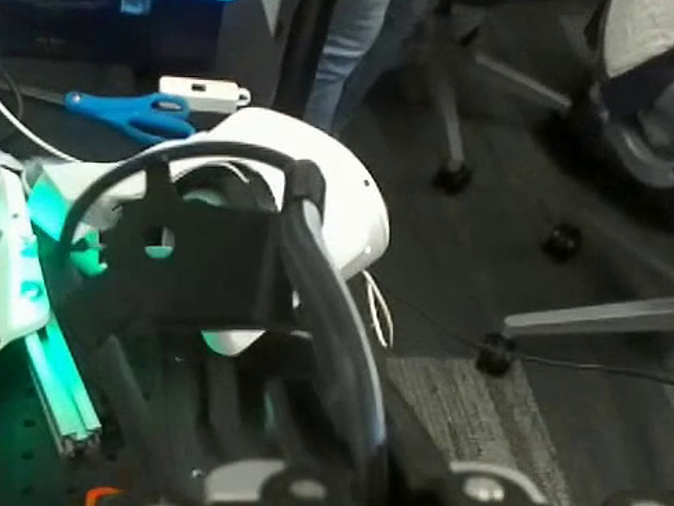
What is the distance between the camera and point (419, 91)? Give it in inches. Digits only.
95.0
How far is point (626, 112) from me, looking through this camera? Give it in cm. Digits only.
157.4
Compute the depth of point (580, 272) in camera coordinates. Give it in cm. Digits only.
203.2
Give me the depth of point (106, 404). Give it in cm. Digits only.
62.6
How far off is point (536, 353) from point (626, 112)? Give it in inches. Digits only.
18.2
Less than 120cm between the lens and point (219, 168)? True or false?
True
